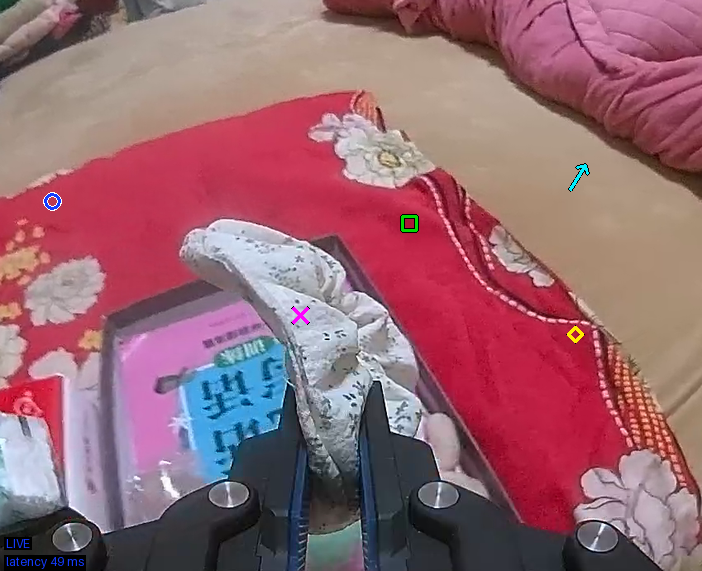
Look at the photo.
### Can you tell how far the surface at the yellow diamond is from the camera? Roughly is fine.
356 millimetres

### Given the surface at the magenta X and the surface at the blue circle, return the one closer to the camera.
The surface at the magenta X

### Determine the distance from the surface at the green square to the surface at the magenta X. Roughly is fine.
365 millimetres

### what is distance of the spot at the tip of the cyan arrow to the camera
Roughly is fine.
538 millimetres

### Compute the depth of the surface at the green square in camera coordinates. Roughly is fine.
477 millimetres

